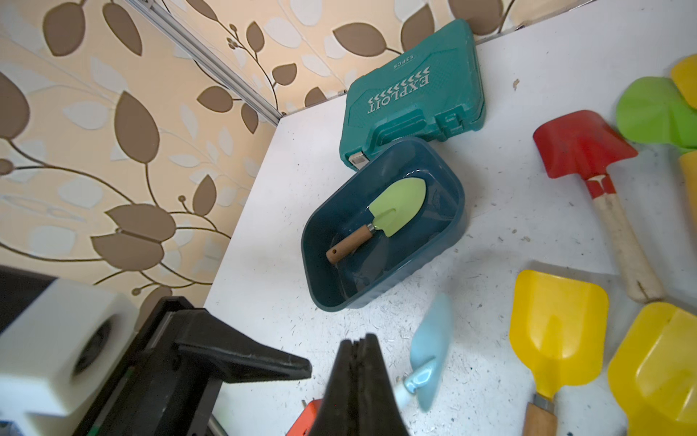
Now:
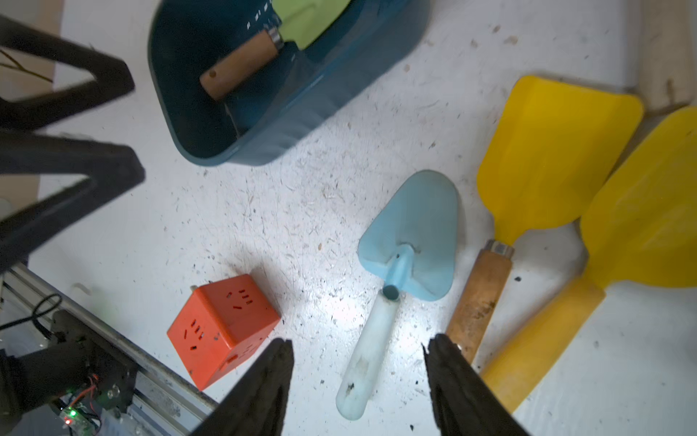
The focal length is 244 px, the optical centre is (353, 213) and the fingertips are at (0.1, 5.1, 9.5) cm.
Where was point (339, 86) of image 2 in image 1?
[414, 264]
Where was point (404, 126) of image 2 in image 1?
[458, 289]
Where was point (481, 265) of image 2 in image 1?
[529, 418]
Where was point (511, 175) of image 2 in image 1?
[539, 338]
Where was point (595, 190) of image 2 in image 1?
[606, 357]
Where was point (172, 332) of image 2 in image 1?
out of view
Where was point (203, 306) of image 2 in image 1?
[313, 419]
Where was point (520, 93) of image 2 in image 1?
[523, 281]
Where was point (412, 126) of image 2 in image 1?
[463, 290]
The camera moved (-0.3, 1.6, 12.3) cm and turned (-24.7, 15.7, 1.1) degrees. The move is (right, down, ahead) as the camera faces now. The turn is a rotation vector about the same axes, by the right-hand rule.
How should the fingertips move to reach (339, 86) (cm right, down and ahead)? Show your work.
Same point in image 1: (414, 264)
Lens distortion: small, but non-square pixels can throw off triangulation
Estimated depth ≈ 18.1 cm
Right of the camera ≈ -1.1 cm
Down from the camera ≈ -8.7 cm
From the fingertips = (right, down, depth) - fingertips = (-1.1, -8.7, 18.1) - (0.1, 5.1, 9.5) = (-1.2, -13.8, 8.6) cm
Between the fingers? no
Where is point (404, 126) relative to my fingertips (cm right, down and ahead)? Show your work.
Same point in image 1: (458, 289)
Lens distortion: small, but non-square pixels can throw off triangulation
Estimated depth ≈ 20.6 cm
Right of the camera ≈ 4.3 cm
Down from the camera ≈ -6.8 cm
From the fingertips = (right, down, depth) - fingertips = (4.3, -6.8, 20.6) - (0.1, 5.1, 9.5) = (4.2, -11.9, 11.1) cm
Between the fingers? no
